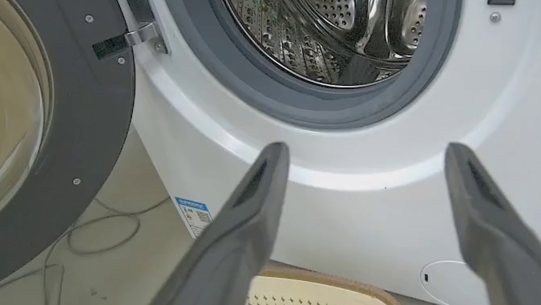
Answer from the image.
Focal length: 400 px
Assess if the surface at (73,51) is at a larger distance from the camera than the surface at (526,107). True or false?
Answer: True
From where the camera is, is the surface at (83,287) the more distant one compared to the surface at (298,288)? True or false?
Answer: True
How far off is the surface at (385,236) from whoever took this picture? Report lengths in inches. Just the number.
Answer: 20.4
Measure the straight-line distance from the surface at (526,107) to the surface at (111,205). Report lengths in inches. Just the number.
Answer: 37.1
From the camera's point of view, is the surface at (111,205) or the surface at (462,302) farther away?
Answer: surface at (111,205)
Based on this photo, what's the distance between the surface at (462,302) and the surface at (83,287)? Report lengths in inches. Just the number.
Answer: 27.2
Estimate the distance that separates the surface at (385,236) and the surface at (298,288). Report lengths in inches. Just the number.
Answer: 5.3
